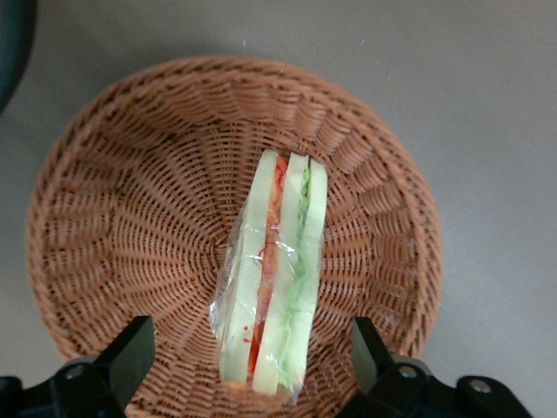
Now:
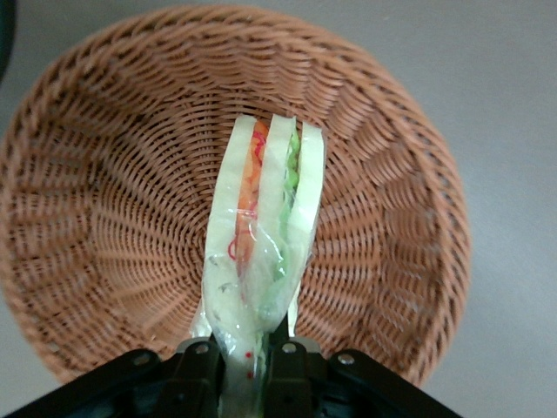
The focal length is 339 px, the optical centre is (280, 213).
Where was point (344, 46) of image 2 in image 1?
[355, 103]
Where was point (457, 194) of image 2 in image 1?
[434, 229]
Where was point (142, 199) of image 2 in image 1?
[163, 207]
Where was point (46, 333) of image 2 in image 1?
[63, 319]
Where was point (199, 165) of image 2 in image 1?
[219, 182]
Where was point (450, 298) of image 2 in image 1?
[422, 314]
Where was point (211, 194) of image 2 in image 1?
[226, 209]
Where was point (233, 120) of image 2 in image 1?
[254, 148]
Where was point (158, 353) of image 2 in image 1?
[158, 347]
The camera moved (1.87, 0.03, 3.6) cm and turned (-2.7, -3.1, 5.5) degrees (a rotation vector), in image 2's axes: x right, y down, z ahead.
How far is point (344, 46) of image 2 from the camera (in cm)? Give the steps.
Match in image 1: (355, 103)
Lens distortion: small
Without the rotation = (355, 103) rotated by (2.7, 3.1, -5.5) degrees = (364, 76)
Disparity in y = 76 - 46 = 30 px
Pixels from centre = 76 - 213 = -137 px
Depth = (focal length * move down - pixels from centre * move ahead) / disparity = (339 * 0.03 - (-137) * 3.6) / 30 = (10.17 - (-493.2)) / 30 = 503.37 / 30 = 16.8 cm
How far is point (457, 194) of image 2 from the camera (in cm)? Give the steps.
Match in image 1: (434, 229)
Lens distortion: small
Without the rotation = (434, 229) rotated by (2.7, 3.1, -5.5) degrees = (457, 197)
Disparity in y = 197 - 194 = 3 px, too small to triangulate
Depth by eye ≈ 18.1 cm
